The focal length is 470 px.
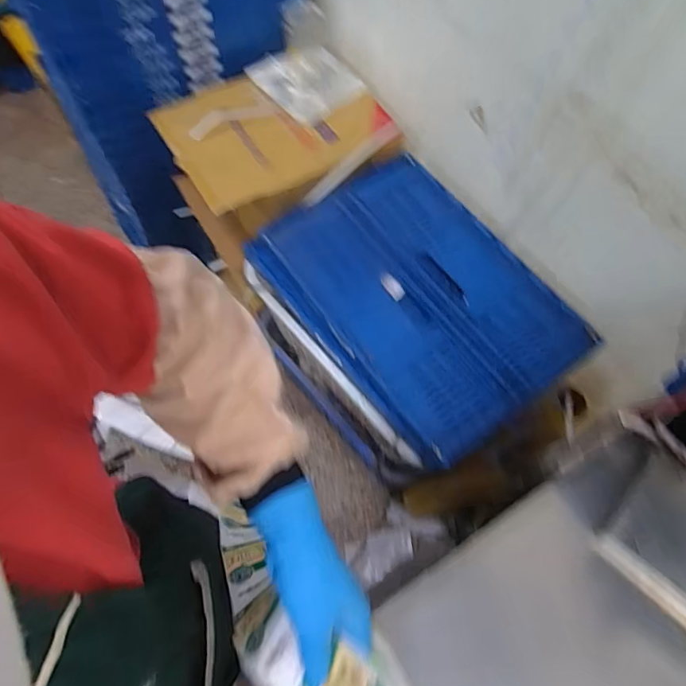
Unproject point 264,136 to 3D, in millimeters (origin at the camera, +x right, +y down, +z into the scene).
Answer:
(-176, -465, 1065)

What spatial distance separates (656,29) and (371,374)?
0.627 m

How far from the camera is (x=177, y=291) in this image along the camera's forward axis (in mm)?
350

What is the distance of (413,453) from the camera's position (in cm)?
83.4

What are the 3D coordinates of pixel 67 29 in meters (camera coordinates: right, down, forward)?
(-0.536, -0.610, 0.928)

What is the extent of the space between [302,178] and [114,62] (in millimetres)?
457

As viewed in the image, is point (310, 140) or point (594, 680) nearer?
point (594, 680)

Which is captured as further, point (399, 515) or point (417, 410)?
point (399, 515)

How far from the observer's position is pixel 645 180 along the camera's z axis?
70.3 cm

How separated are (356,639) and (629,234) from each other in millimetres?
728

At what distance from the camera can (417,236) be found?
978 millimetres

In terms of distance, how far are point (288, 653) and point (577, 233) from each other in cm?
79.4

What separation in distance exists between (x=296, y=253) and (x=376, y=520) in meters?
0.776

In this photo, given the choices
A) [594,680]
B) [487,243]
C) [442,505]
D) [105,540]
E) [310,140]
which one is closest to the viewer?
[105,540]

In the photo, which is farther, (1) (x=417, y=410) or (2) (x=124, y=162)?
(2) (x=124, y=162)

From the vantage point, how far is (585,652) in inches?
26.77

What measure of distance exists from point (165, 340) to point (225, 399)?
6.3cm

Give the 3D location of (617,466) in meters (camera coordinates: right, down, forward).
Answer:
(0.346, 0.156, 0.586)

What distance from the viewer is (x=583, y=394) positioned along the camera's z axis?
0.973 metres

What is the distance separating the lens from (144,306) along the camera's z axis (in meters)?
0.322

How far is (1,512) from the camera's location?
0.747 ft

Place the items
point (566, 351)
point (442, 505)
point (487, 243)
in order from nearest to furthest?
point (566, 351) → point (487, 243) → point (442, 505)

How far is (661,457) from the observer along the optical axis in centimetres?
58.5
